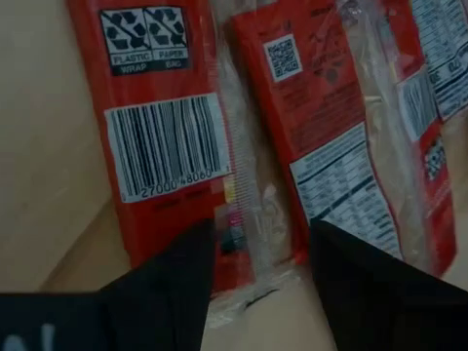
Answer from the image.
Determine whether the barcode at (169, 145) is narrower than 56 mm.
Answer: yes
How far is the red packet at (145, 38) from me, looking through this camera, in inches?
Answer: 3.5 in
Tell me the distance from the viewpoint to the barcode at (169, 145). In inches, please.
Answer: 3.7 in
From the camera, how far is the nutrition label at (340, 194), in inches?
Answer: 4.9 in
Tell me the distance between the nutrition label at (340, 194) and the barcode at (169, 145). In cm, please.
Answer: 7.0 cm
